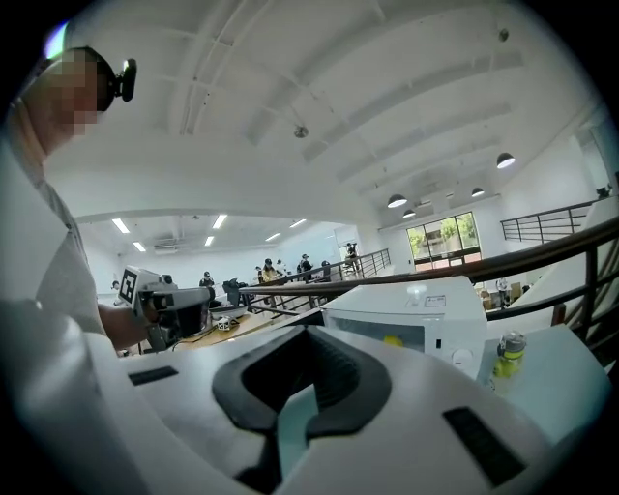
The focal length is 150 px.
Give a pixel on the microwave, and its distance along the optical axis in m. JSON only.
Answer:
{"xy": [406, 313], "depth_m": 0.252}

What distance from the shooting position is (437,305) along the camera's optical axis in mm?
237

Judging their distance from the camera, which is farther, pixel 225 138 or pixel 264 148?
pixel 264 148

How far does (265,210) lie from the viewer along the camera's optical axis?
2378 mm

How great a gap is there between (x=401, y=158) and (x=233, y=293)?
5.298 meters

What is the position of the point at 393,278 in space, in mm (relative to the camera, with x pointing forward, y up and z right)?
(580, -126, 367)

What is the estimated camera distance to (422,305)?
0.263 m

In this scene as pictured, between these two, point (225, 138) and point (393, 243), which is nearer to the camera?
point (225, 138)

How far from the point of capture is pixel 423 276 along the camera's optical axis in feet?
1.607

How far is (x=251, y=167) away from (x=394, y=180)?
4.405 m

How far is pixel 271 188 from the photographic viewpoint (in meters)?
2.529

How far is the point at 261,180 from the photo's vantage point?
2.403 meters

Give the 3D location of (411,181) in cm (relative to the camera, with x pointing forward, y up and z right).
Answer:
(451.6, 259.2, 384.0)

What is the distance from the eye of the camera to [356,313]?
344 mm

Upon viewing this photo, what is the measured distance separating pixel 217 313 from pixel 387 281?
55.55 inches

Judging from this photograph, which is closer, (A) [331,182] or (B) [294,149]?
(B) [294,149]

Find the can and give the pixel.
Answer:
(508, 357)

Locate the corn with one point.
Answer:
(392, 340)

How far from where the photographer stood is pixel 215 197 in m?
1.799

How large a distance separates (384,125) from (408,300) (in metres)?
3.821
